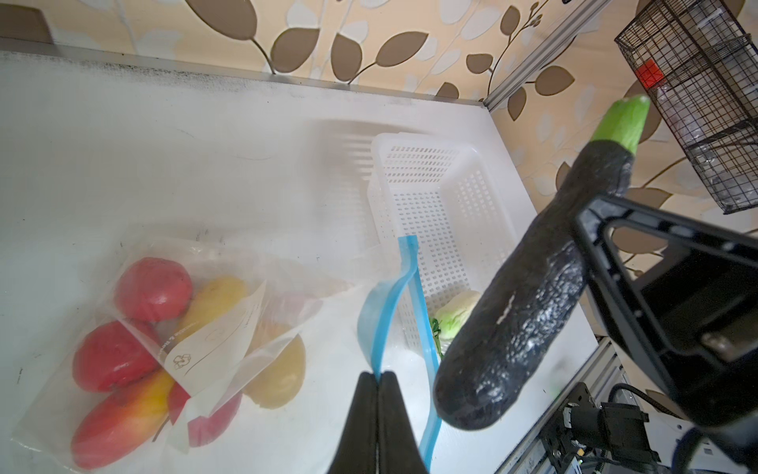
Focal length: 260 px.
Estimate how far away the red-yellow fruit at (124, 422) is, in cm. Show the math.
True span ≈ 4.9 cm
Edges: (106, 398), (141, 444)
Span in pixels = √((141 − 106)² + (444 − 398)²) = 58 px
Distance from the camera = focal length × true span ÷ span in pixels = 260 × 4.9 ÷ 58 = 22.0 cm
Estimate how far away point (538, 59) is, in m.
0.72
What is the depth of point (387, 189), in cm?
38.4
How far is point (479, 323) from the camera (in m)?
0.14
